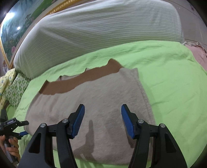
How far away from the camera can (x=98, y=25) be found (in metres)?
0.304

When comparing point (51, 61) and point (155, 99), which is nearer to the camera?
point (155, 99)

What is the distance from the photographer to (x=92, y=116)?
155 mm

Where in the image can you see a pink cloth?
[198, 54]

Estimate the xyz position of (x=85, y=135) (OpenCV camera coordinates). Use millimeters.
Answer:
(-34, 97, 131)

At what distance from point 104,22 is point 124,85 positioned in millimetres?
328

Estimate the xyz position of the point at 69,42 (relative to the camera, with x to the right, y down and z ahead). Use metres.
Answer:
(-0.177, -0.233, 0.358)

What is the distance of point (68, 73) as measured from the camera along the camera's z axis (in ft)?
1.242

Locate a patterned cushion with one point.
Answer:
[14,88]

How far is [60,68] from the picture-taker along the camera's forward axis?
0.420 m

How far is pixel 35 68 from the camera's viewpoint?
0.452 m

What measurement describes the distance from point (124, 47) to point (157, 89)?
0.262 m

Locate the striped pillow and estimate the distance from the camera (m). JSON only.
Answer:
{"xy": [97, 32], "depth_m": 0.329}

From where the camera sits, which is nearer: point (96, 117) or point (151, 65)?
point (96, 117)

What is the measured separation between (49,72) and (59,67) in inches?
3.55

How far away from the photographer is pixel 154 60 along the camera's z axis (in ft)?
0.795

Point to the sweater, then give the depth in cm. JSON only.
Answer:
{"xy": [90, 103], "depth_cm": 17.9}

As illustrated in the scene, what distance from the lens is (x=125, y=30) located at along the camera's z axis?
0.316 metres

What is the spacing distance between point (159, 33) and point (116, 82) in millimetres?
430

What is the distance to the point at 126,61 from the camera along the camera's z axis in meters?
0.292

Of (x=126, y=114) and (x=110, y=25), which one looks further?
(x=110, y=25)

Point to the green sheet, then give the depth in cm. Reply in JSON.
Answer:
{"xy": [168, 77], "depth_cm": 18.0}
